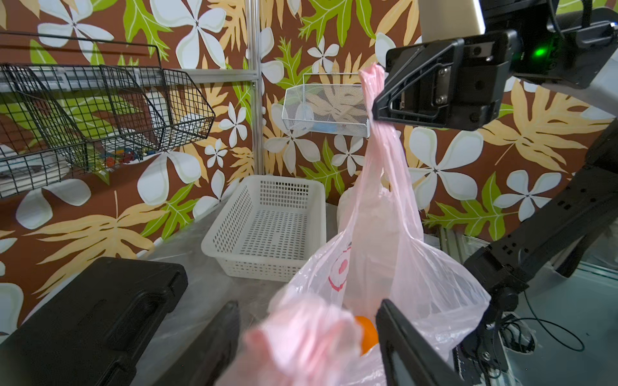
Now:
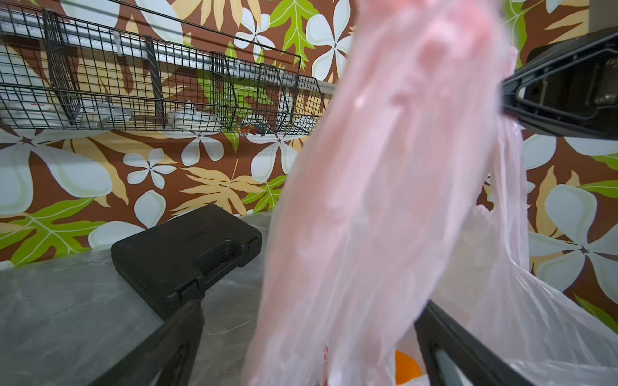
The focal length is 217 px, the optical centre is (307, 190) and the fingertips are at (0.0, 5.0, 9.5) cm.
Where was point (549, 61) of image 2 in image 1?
[406, 76]
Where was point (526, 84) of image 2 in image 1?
[394, 97]
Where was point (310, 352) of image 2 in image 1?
out of view
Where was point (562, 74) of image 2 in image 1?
[414, 84]
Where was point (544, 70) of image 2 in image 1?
[403, 84]
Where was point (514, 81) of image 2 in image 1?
[386, 96]
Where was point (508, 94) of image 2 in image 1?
[383, 107]
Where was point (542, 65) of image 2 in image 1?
[402, 79]
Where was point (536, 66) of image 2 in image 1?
[398, 81]
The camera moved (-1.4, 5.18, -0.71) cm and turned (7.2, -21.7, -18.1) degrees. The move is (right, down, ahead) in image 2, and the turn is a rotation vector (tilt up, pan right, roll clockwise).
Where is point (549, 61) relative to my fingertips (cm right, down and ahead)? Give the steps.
Same point in image 1: (406, 76)
Lens distortion: small
Corrected for the turn = (406, 76) rotated by (-7.2, 21.7, 18.1) degrees = (562, 137)
Shift in y = 137 − 61 = 76 px
Pixels from centre = 137 − 190 = -53 px
Depth = (focal length × move down − pixels from centre × move ahead) / shift = (217 × 5.18 − (-53) × (-0.71)) / 76 = (1124.06 − 37.63) / 76 = 1086.43 / 76 = 14.3 cm
Right of the camera ≈ 16.0 cm
Down from the camera ≈ -8.0 cm
Offset = (right, down, depth) − fingertips = (16.0, -8.0, 14.3) − (0.0, 5.0, 9.5) = (16.0, -13.0, 4.8) cm
Between the fingers? no
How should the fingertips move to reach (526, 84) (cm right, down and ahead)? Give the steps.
Same point in image 1: (394, 97)
Lens distortion: small
Corrected for the turn = (394, 97) rotated by (-7.2, 21.7, 18.1) degrees = (535, 159)
Shift in y = 159 − 84 = 75 px
Pixels from centre = 159 − 190 = -31 px
Depth = (focal length × move down − pixels from centre × move ahead) / shift = (217 × 5.18 − (-31) × (-0.71)) / 75 = (1124.06 − 22.01) / 75 = 1102.05 / 75 = 14.7 cm
Right of the camera ≈ 14.9 cm
Down from the camera ≈ -6.8 cm
Offset = (right, down, depth) − fingertips = (14.9, -6.8, 14.7) − (0.0, 5.0, 9.5) = (14.9, -11.8, 5.2) cm
Between the fingers? no
